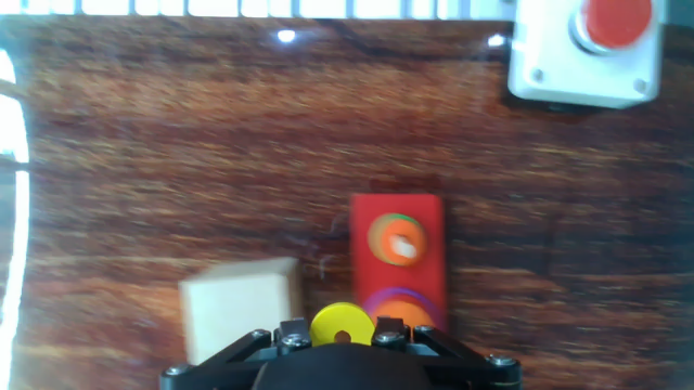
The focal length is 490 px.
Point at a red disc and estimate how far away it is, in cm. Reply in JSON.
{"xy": [618, 17], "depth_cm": 24.9}
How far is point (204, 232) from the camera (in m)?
0.354
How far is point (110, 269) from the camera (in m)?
0.357
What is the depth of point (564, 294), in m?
0.346
